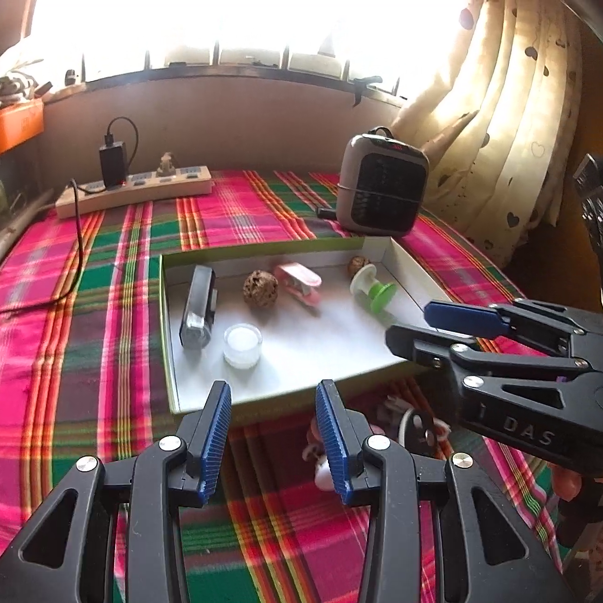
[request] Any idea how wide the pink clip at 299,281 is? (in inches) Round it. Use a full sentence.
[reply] To fit around the pink clip at 299,281, the fingers should spread 1 in.
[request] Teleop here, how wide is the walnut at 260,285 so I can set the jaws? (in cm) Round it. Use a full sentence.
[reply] The estimated width of the walnut at 260,285 is 3 cm.
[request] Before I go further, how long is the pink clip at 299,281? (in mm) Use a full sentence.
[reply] Judging from the image, the pink clip at 299,281 is about 46 mm long.
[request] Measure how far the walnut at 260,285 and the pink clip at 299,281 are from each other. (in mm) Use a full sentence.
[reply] The distance from the walnut at 260,285 to the pink clip at 299,281 is 41 mm.
